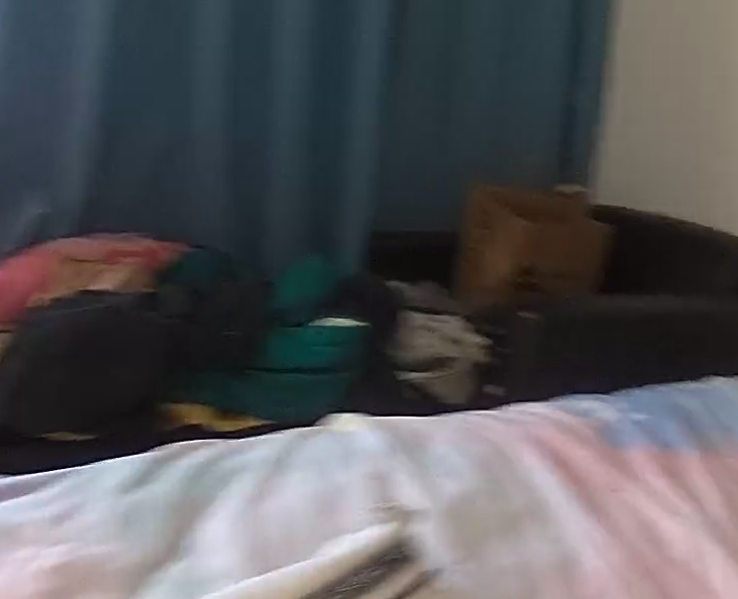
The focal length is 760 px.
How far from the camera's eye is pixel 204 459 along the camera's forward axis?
47.0 centimetres

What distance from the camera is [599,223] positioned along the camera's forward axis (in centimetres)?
152.0

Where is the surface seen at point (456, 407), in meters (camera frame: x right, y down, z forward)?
(0.133, 0.163, 1.128)

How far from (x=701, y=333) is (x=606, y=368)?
21.8 centimetres

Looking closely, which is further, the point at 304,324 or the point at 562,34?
the point at 562,34

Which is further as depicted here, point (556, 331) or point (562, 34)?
point (562, 34)

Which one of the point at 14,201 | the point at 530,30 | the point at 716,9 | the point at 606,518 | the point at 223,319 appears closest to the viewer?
the point at 606,518

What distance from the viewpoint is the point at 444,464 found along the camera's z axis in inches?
18.74

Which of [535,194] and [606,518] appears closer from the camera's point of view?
[606,518]

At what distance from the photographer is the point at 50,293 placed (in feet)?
3.643

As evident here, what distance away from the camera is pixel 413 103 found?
1617mm

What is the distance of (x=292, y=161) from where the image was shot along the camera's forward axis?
4.955 feet

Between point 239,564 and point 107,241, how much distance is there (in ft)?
3.250

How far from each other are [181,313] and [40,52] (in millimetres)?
644

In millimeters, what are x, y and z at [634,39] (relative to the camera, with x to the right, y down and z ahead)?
(647, -680, 1736)

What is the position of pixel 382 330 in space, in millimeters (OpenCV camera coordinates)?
(19, 45, 1111)

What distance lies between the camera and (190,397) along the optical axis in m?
0.971

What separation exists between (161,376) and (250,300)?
0.212 metres

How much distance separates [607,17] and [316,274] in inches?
45.41

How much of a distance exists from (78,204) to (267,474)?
100.9 cm

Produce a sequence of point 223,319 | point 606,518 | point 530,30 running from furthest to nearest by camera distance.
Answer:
1. point 530,30
2. point 223,319
3. point 606,518

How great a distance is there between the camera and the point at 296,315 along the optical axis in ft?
3.638

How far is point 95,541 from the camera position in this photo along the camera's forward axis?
372mm
